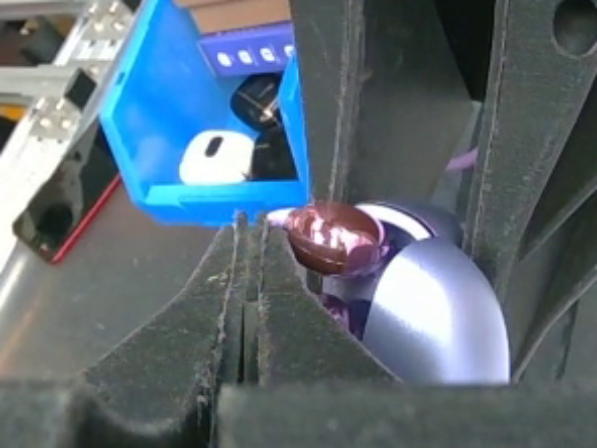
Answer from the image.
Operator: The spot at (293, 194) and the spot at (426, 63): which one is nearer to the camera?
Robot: The spot at (426, 63).
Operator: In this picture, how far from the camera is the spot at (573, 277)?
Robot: ~0.162 m.
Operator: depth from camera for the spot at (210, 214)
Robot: ~0.527 m.
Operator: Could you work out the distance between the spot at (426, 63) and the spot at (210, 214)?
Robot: ~0.365 m.
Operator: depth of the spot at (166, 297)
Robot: ~0.566 m.
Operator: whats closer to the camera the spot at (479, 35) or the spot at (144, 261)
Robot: The spot at (479, 35).
